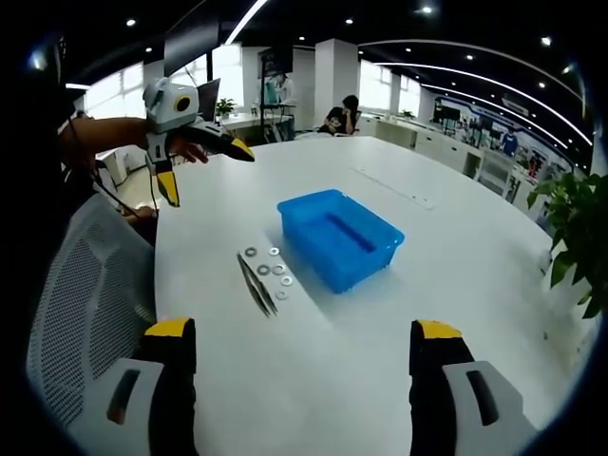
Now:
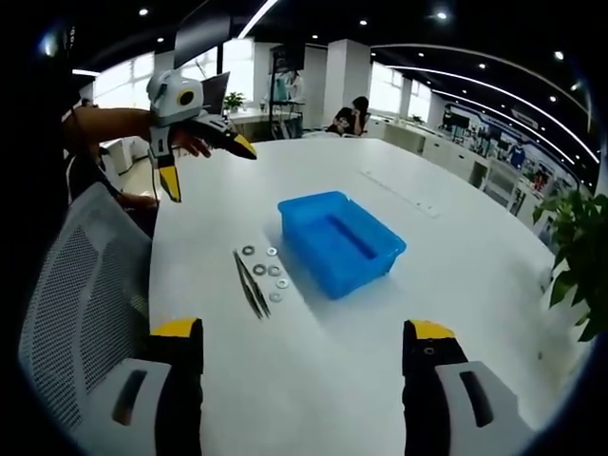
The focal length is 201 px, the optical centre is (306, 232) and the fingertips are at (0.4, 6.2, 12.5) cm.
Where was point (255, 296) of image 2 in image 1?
[261, 295]
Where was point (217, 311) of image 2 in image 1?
[222, 313]
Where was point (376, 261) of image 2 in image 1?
[376, 254]
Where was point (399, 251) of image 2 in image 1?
[398, 242]
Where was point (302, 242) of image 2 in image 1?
[303, 240]
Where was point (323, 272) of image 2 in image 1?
[326, 267]
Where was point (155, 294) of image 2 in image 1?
[161, 302]
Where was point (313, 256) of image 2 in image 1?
[315, 253]
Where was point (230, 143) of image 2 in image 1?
[228, 147]
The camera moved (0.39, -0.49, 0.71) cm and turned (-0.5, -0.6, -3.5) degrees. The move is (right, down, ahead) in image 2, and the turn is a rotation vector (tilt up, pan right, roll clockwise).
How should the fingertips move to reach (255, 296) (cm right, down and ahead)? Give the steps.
Same point in image 1: (261, 295)
Lens distortion: small
Without the rotation = (261, 295) rotated by (0.5, 0.6, 3.5) degrees = (260, 290)
Parallax in y = 290 − 296 = -6 px, too small to triangulate
Estimated depth ≈ 23.4 cm
Right of the camera ≈ -6.3 cm
Down from the camera ≈ 7.9 cm
From the fingertips = (right, down, depth) − fingertips = (-6.3, 7.9, 23.4) − (0.4, 6.2, 12.5) = (-6.7, 1.7, 10.9) cm
Would closing now pinch that exact spot? no
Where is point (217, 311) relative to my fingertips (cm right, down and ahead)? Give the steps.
Same point in image 1: (222, 313)
Lens distortion: too large to triangulate
Estimated depth ≈ 21.0 cm
Right of the camera ≈ -10.6 cm
Down from the camera ≈ 9.4 cm
From the fingertips = (right, down, depth) − fingertips = (-10.6, 9.4, 21.0) − (0.4, 6.2, 12.5) = (-11.0, 3.2, 8.5) cm
Would closing now pinch that exact spot? no
